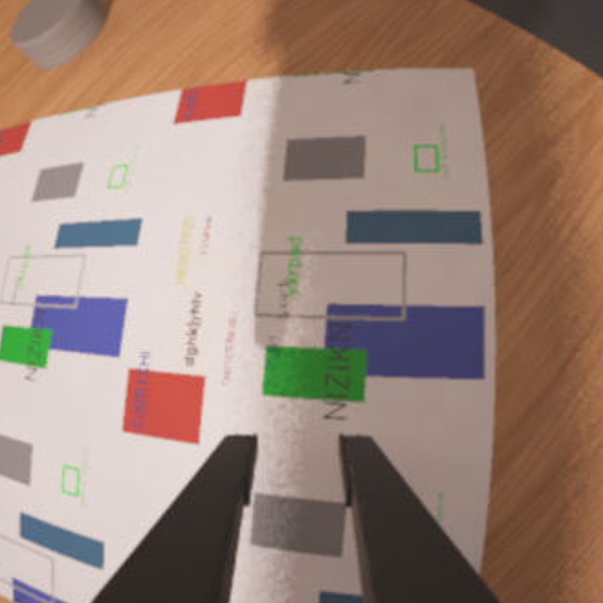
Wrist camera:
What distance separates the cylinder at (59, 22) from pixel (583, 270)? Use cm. 23.7 cm
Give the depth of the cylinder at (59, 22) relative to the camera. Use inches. 6.8 in
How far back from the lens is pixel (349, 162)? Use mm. 145 mm
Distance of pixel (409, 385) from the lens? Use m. 0.125 m
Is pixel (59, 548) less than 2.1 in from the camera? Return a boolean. False
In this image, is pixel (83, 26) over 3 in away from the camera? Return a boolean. True
